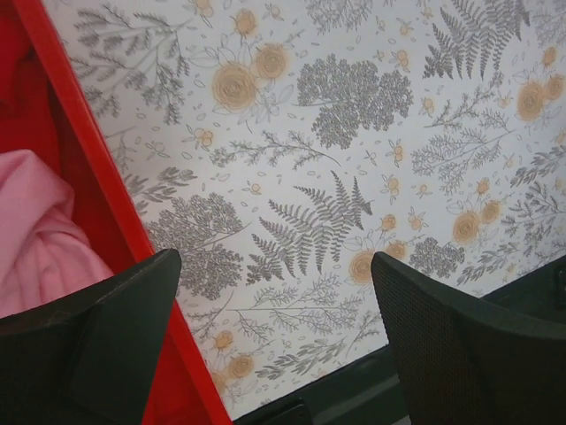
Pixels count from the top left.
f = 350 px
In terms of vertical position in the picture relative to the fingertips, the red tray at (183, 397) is further down.
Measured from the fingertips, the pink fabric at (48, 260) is 0.190 m away.
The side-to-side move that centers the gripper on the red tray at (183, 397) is 0.089 m left.
